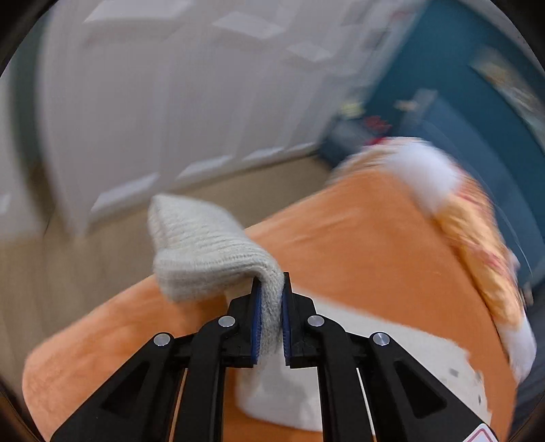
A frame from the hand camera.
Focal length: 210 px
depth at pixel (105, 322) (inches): 5
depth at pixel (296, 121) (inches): 45
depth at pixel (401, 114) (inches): 52
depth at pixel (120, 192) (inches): 27
